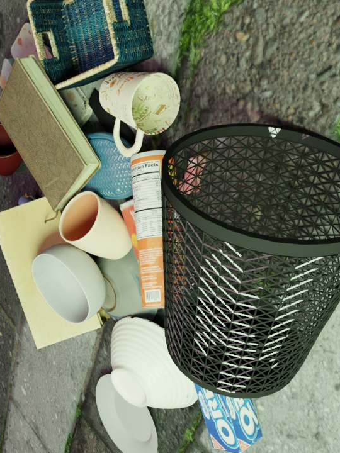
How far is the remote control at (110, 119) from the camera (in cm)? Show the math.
Opposite edges: (89, 97), (132, 145)
Real size across the line of sight ≈ 9.9 cm
Apparent size = √((132 - 89)² + (145 - 97)²) = 64 px
Focal length ≈ 580 px
Distance from the camera = focal length · real size / apparent size = 580 · 9.9 / 64 = 89.7 cm
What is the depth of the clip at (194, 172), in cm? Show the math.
Opposite edges: (197, 155), (186, 194)
Real size across the line of sight ≈ 5.5 cm
Apparent size = √((197 - 186)² + (194 - 155)²) = 41 px
Distance from the camera = focal length · real size / apparent size = 580 · 5.5 / 41 = 77.8 cm
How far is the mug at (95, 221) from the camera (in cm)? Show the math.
Opposite edges: (65, 205), (127, 253)
Real size across the line of sight ≈ 12.4 cm
Apparent size = √((127 - 65)² + (253 - 205)²) = 78 px
Distance from the camera = focal length · real size / apparent size = 580 · 12.4 / 78 = 92.2 cm
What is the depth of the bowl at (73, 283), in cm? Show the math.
Opposite edges: (45, 249), (95, 314)
Real size across the line of sight ≈ 13.3 cm
Apparent size = √((95 - 45)² + (314 - 249)²) = 82 px
Distance from the camera = focal length · real size / apparent size = 580 · 13.3 / 82 = 94.1 cm
